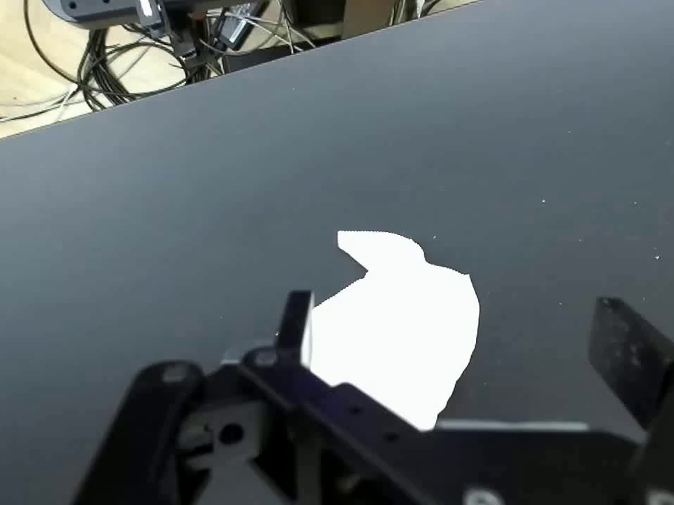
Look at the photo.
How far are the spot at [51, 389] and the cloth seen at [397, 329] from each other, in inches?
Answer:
The spot at [51, 389] and the cloth seen at [397, 329] sit about 14.5 inches from each other.
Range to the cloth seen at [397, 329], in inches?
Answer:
The cloth seen at [397, 329] lies at roughly 21.8 inches from the camera.
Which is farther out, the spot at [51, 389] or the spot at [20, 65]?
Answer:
Checking the spot at [51, 389] against the spot at [20, 65], the farther from the camera turns out to be the spot at [20, 65].
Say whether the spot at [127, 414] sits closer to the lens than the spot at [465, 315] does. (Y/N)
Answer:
Y.
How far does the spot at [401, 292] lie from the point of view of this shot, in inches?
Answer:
The spot at [401, 292] lies at roughly 21.5 inches from the camera.
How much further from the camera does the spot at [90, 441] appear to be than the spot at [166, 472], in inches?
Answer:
The spot at [90, 441] is farther from the camera than the spot at [166, 472] by 18.8 inches.
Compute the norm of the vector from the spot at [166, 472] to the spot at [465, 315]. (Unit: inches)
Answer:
As the crow flies, the spot at [166, 472] to the spot at [465, 315] is 19.7 inches.
